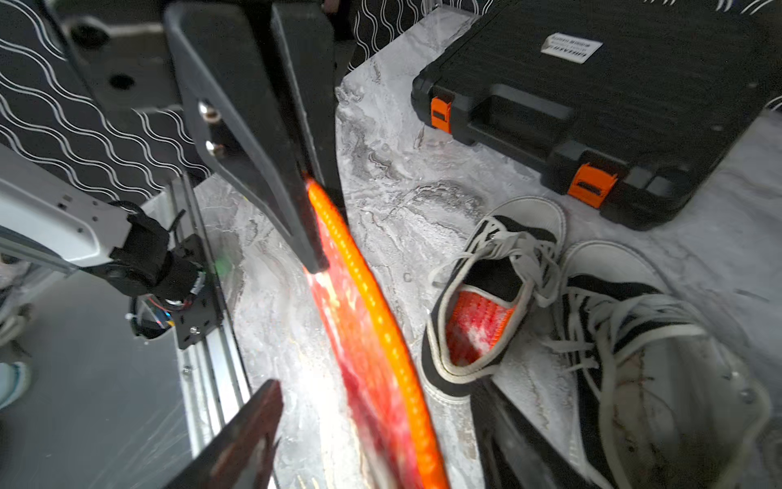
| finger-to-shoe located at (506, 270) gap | 23cm |
